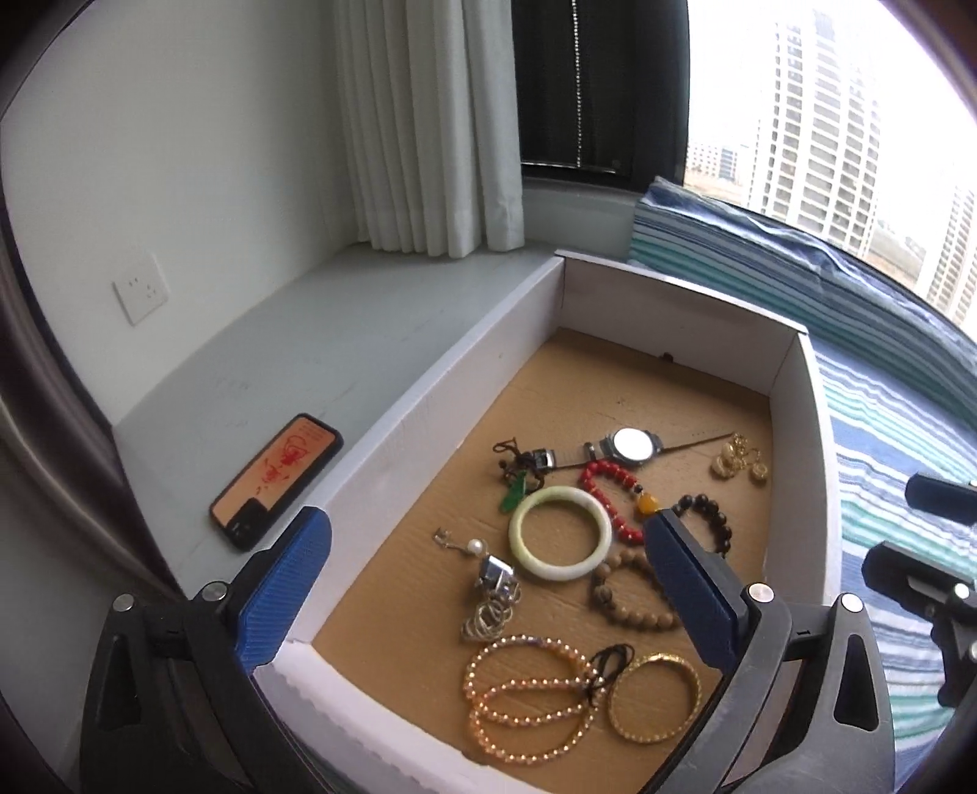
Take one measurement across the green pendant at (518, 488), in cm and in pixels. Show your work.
Real size ≈ 3.5 cm
Edges: (505, 512), (526, 475)
Apparent size = sqrt((526 - 505)^2 + (512 - 475)^2) = 43 px
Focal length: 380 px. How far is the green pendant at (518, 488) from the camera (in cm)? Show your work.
Distance from the camera = focal length * real size / apparent size = 380 * 3.5 / 43 = 30.9 cm
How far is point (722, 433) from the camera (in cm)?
32.4
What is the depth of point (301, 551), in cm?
8.8
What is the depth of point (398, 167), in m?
0.57
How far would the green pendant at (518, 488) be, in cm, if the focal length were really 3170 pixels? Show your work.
Distance from the camera = focal length * real size / apparent size = 3170 * 3.5 / 43 = 258.0 cm
